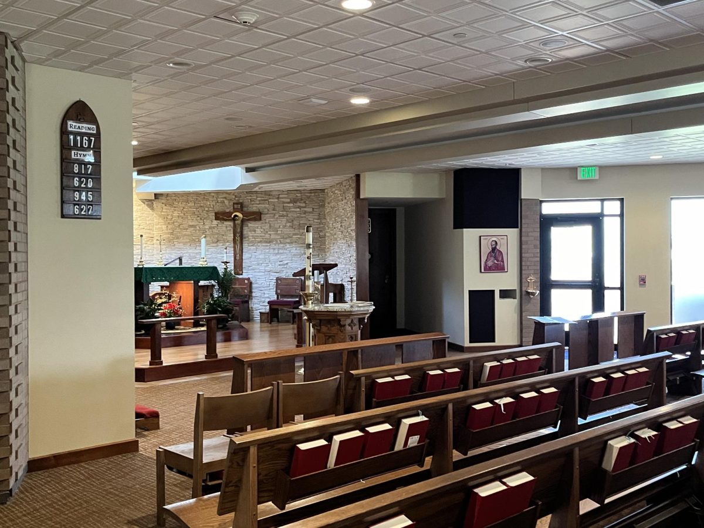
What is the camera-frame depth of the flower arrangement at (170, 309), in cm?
985.9
